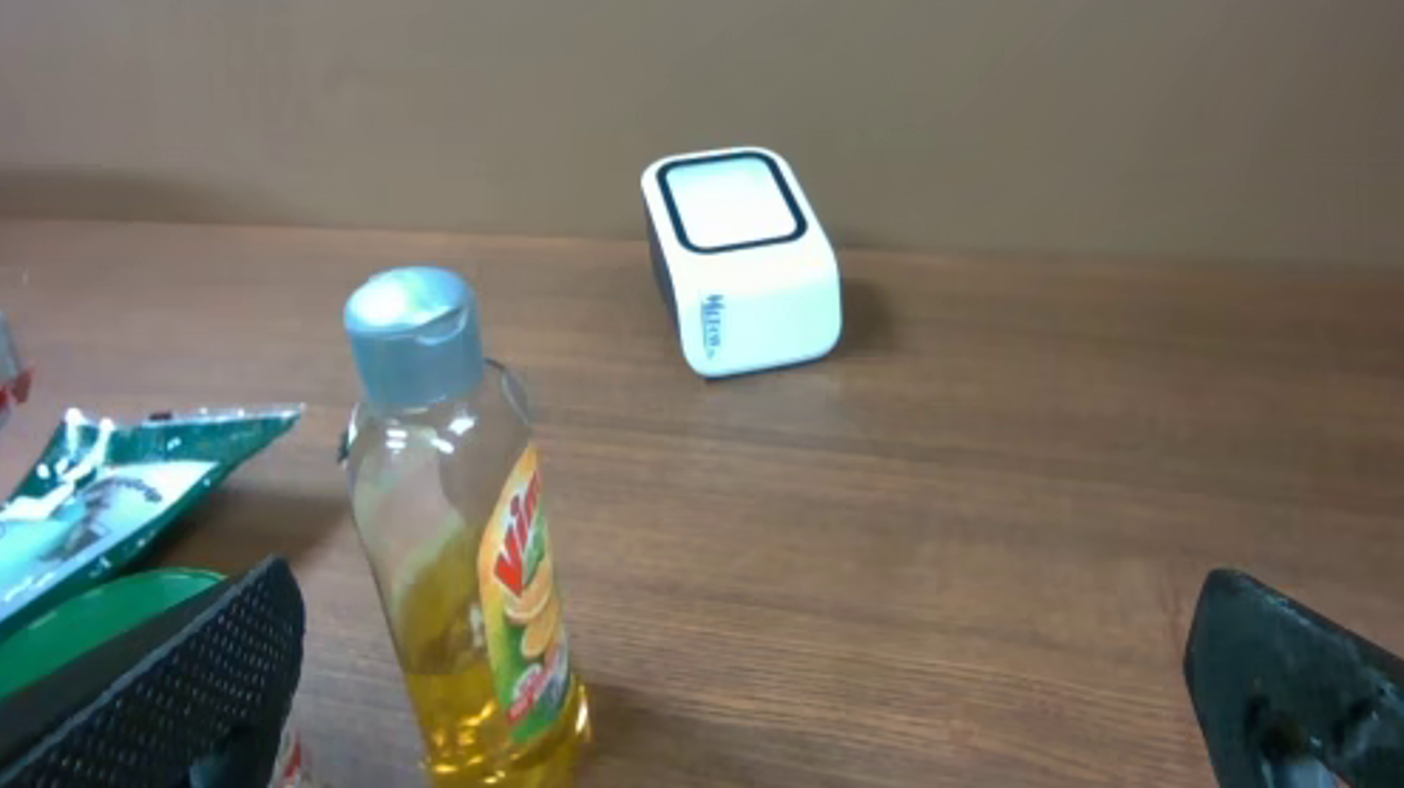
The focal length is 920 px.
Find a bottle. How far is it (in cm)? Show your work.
Position in the image: (443, 460)
Edge pixels: (366, 549), (541, 514)
Apparent span = sqrt((541 - 366)**2 + (549 - 514)**2) = 178 px
Physical span ~ 4.5 cm
Distance from the camera = focal length * physical span / apparent span = 920 * 4.5 / 178 = 23.3 cm
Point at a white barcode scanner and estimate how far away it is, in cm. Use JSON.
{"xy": [744, 259], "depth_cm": 48.3}
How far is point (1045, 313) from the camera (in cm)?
54.0
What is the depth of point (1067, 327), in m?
0.525
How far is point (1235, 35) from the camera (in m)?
0.524
